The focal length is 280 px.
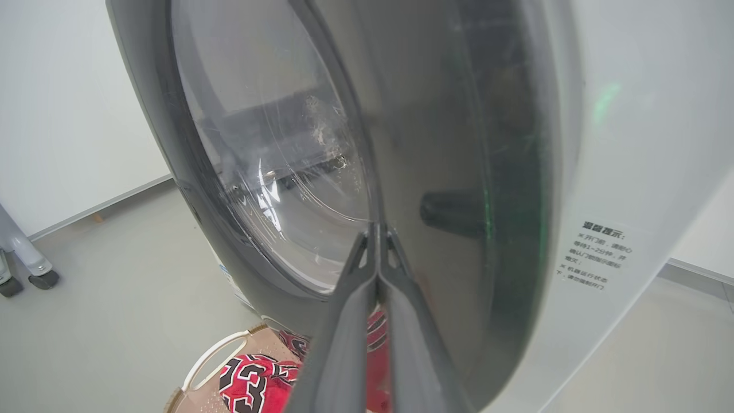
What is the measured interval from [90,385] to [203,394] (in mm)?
295

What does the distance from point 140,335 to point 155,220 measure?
1.363 feet

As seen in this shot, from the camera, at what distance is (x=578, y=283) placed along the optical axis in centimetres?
16.4

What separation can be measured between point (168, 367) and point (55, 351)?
0.25 metres

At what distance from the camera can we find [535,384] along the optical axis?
224 millimetres

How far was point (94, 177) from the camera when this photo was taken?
76.1cm

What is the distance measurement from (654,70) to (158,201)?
1.16m

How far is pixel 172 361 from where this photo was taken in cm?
52.3

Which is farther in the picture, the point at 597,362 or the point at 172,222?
the point at 172,222

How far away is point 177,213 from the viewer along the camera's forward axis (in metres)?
0.89

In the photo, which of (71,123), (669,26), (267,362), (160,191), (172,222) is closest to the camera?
(669,26)

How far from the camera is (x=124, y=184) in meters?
0.82

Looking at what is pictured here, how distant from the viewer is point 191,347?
1.791 feet

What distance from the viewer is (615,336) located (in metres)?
0.58

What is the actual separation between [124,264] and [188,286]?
0.21 m

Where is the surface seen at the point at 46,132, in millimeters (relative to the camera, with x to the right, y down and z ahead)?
(-785, -182, 659)

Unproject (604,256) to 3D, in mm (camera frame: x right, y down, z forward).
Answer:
(130, 28, 148)

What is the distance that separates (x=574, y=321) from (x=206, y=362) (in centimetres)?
43.2

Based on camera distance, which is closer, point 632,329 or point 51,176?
point 632,329

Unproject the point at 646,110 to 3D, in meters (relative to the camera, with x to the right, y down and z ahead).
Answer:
(0.119, -0.040, 0.113)

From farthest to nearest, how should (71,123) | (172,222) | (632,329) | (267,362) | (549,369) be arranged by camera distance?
(172,222) → (71,123) → (632,329) → (267,362) → (549,369)

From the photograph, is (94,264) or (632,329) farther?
(94,264)

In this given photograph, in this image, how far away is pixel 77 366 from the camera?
0.51 m
